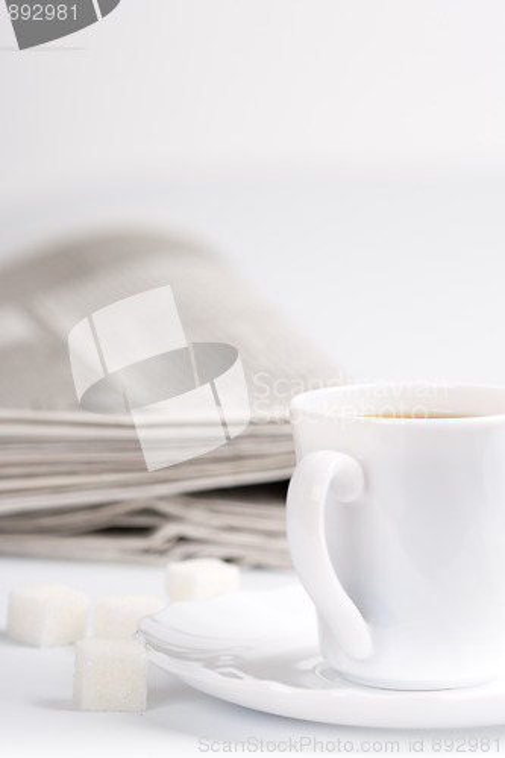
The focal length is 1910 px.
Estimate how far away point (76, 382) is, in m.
0.584
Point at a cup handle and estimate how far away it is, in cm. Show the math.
Position in the image: (314, 545)
Opposite edges: (313, 454), (351, 657)
Span in pixels = √((351 - 313)² + (657 - 454)²) = 207 px
Real span ≈ 4.5 cm
Distance = focal length × real span / span in pixels = 1910 × 4.5 / 207 = 41.5 cm
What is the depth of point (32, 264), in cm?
68.2
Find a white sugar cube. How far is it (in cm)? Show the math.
Position in the image: (47, 614)
Opposite edges: (8, 616), (87, 614)
Span in pixels = √((87 - 8)² + (616 - 614)²) = 79 px
Real span ≈ 2.0 cm
Distance = focal length × real span / span in pixels = 1910 × 2.0 / 79 = 48.4 cm
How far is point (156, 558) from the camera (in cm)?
56.6
